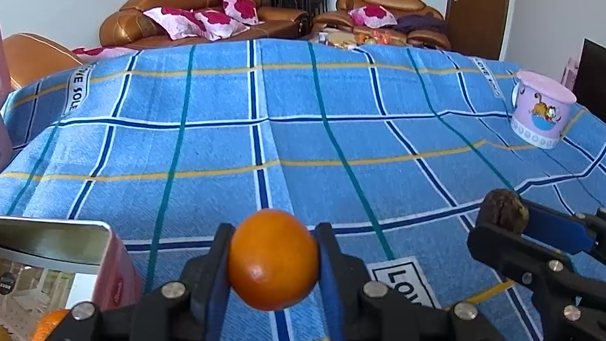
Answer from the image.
What's the minimum gripper opening that fits around the orange fruit at 273,255, in centimetres? Use a full sentence.
Answer:
To fit around the orange fruit at 273,255, the fingers should spread 3 cm.
At what distance from the camera does the orange fruit at 273,255 appear, in centimetres? Use a full sentence.
Answer:
Relative to the camera, the orange fruit at 273,255 sits at a depth of 9 cm.
